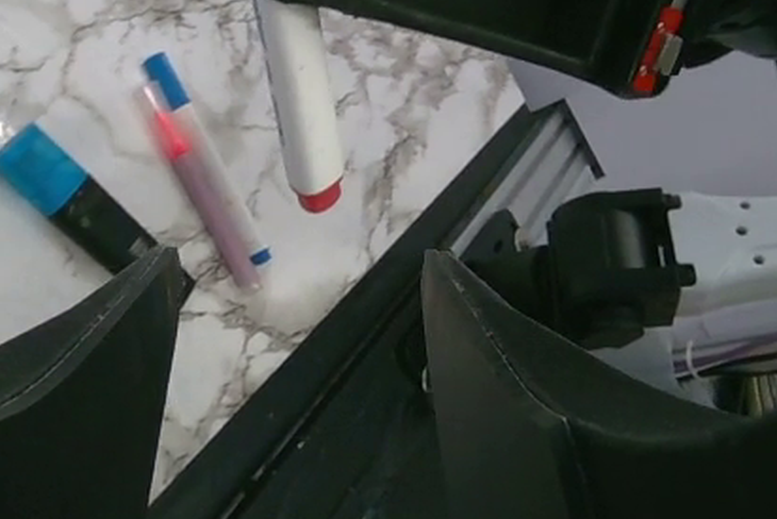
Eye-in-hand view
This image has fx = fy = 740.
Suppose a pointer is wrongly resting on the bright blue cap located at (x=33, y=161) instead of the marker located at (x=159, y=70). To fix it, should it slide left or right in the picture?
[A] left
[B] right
[B]
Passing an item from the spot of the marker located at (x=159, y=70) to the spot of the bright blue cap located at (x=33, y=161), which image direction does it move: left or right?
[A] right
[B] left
[B]
